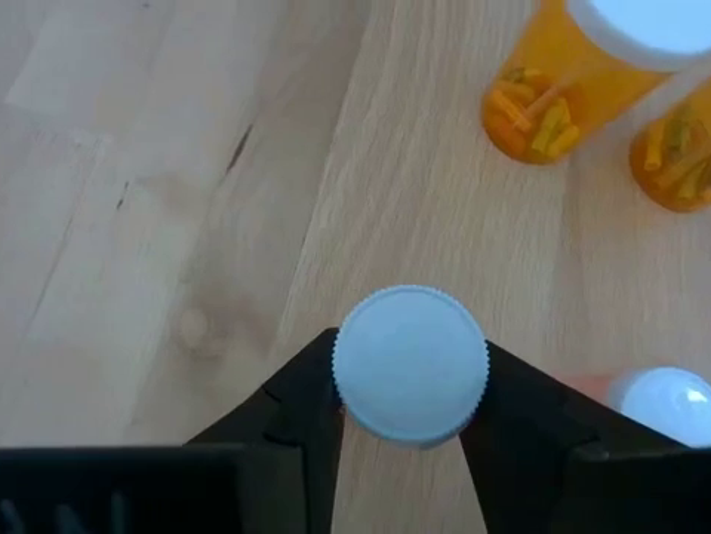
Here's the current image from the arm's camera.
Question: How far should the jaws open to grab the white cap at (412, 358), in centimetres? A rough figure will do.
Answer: 3 centimetres

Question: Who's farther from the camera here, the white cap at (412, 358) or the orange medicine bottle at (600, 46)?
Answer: The orange medicine bottle

